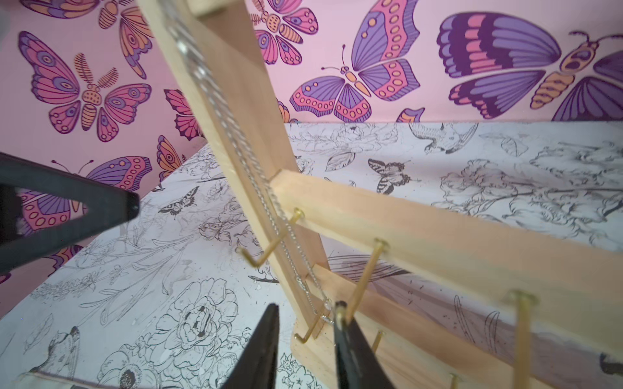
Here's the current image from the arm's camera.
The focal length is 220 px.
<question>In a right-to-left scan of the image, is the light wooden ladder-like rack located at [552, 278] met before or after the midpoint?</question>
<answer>before</answer>
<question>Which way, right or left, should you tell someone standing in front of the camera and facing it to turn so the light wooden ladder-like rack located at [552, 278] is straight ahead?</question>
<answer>left</answer>
